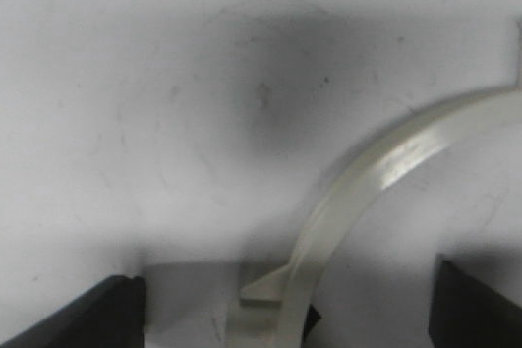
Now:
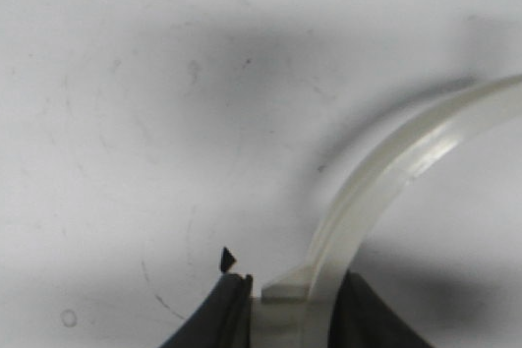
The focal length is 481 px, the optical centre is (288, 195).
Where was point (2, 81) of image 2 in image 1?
[50, 119]
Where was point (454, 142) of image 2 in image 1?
moved
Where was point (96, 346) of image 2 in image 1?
out of view
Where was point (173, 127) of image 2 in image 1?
[241, 161]
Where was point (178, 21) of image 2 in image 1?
[243, 37]
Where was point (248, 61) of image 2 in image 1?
[326, 79]
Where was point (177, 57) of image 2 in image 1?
[243, 80]
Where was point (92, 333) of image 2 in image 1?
out of view
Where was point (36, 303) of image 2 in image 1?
out of view
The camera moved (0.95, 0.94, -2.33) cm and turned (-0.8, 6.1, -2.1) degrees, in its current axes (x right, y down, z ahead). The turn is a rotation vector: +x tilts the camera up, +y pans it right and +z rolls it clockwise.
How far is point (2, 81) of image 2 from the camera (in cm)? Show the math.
Same point in image 1: (50, 119)
Lens distortion: small
With the camera's turn undone = (50, 119) rotated by (0.8, -6.1, 2.1) degrees = (-15, 97)
Parallax in x = -15 − 2 = -17 px
Pixels from centre = -15 − 288 = -303 px
Depth = (focal length × move right − pixels from centre × move ahead) / parallax = (481 × 0.95 − (-303) × (-2.33)) / (-17) = (456.95 − 705.99) / (-17) = -249.04 / (-17) = 14.6 cm
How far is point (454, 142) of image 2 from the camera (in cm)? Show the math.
Same point in image 1: it moved, so can't triangulate
Estimated depth ≈ 10.7 cm
